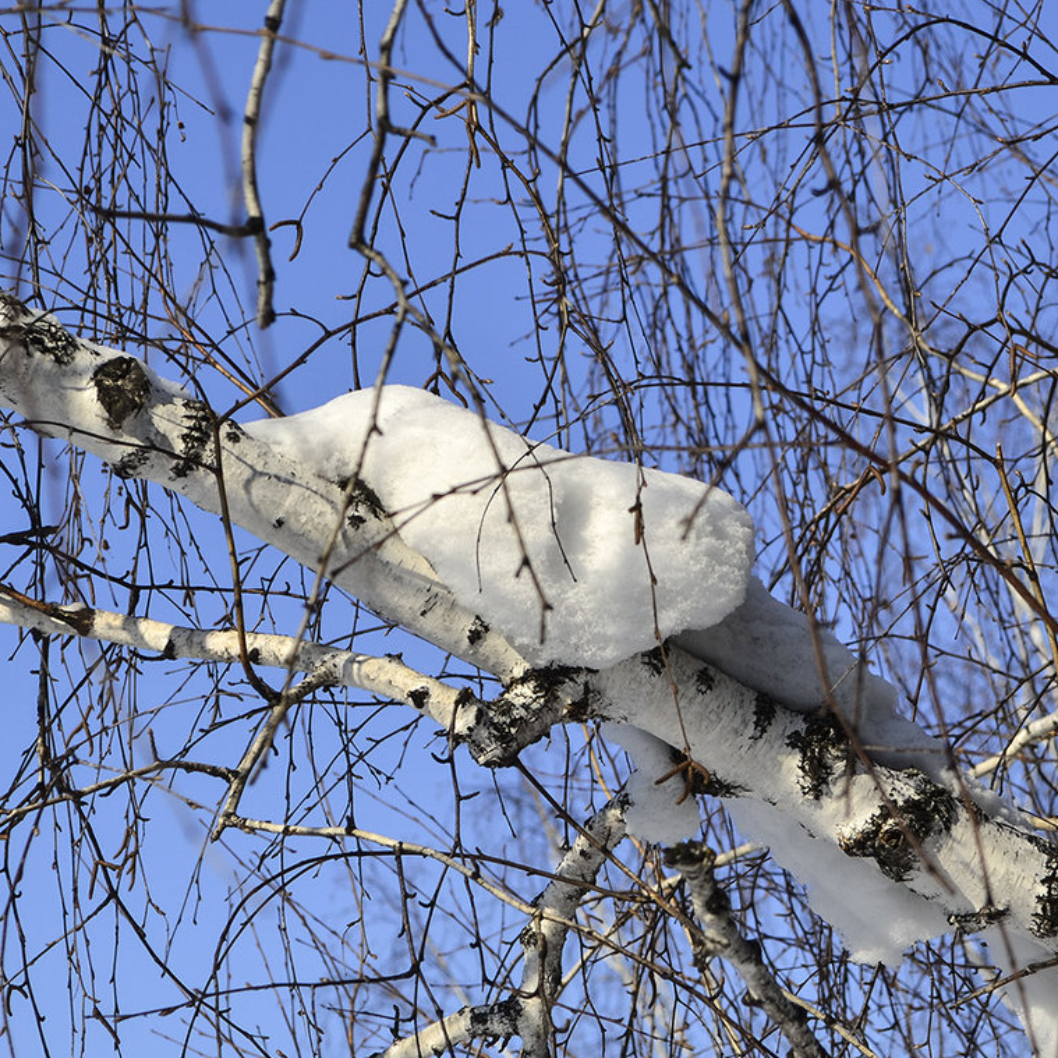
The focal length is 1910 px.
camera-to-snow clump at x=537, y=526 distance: 1.60 meters
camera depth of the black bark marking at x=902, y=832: 1.70 meters
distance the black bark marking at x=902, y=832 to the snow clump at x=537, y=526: 0.44 meters
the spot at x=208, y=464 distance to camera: 1.65 meters
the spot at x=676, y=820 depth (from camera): 1.83 meters
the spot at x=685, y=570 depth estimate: 1.60 meters
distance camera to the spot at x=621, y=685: 1.69 meters
